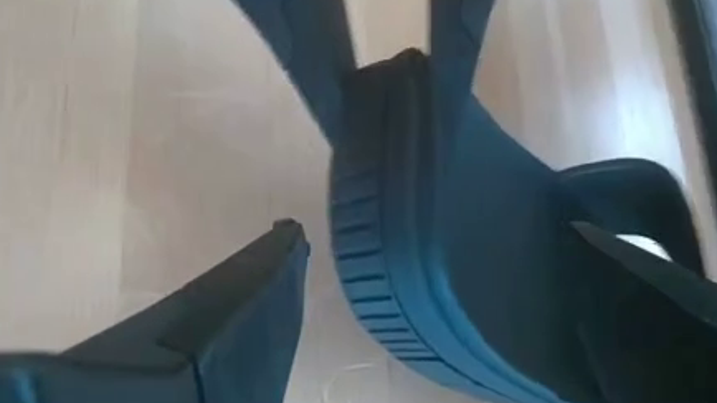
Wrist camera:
Input: Of the point at (56, 284) and the point at (314, 365), which sits deeper in the scene?
a. the point at (56, 284) b. the point at (314, 365)
Output: b
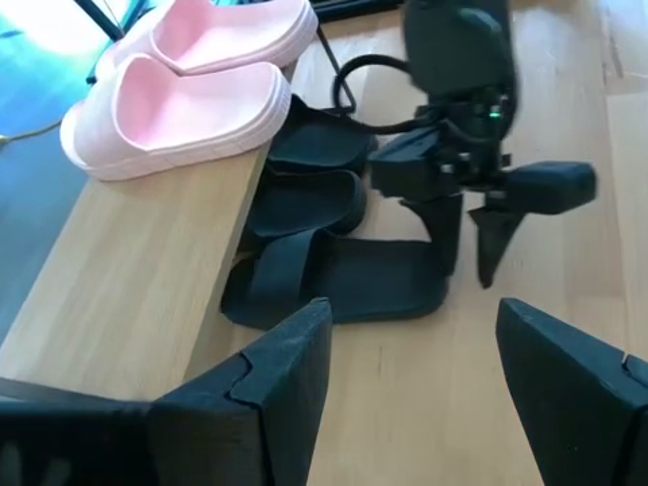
Input: Of the point at (386, 103) and the point at (520, 459), which sits deeper in the scene?
a. the point at (386, 103) b. the point at (520, 459)
Output: a
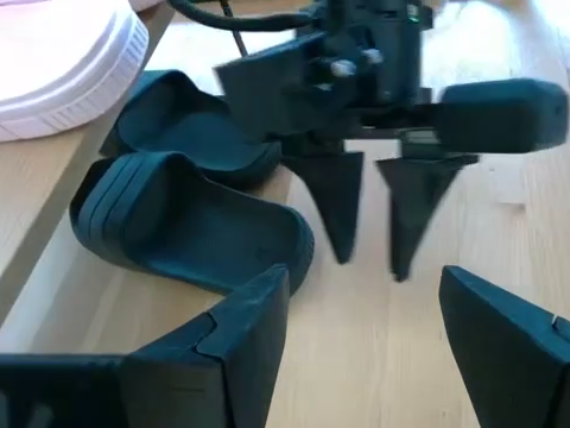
Input: Of the point at (249, 225) and the point at (344, 384), which sits deeper in the scene?
a. the point at (344, 384) b. the point at (249, 225)
Output: b
